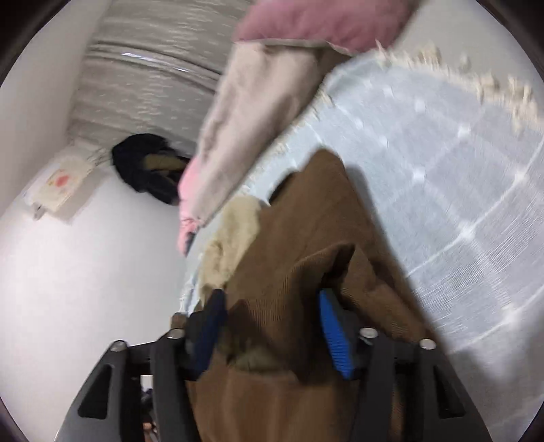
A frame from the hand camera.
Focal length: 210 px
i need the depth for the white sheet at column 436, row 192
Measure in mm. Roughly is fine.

139 mm

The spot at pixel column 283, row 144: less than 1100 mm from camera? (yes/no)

Yes

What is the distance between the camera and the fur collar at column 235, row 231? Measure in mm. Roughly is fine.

389 mm

